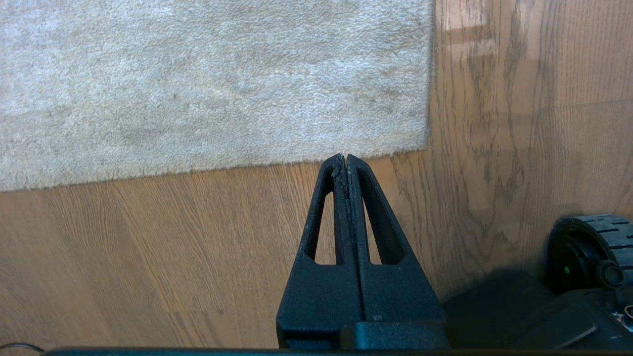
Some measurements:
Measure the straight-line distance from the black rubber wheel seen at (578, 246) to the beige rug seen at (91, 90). Around 0.71 m.
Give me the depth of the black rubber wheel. About 0.43 m from the camera.
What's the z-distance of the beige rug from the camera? 0.45 m from the camera.
